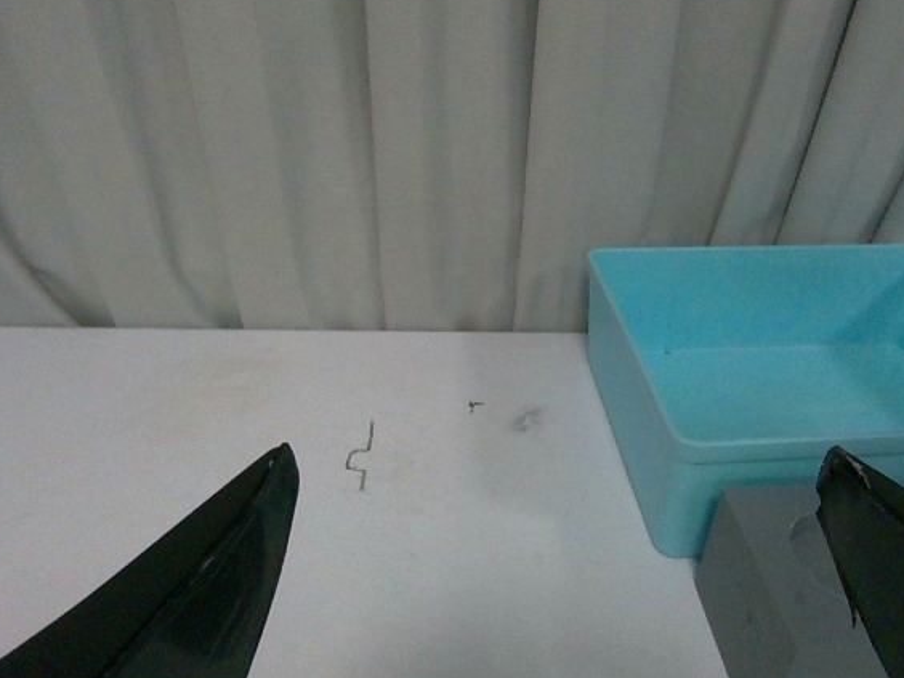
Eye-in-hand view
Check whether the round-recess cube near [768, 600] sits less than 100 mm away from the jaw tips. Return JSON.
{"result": false}
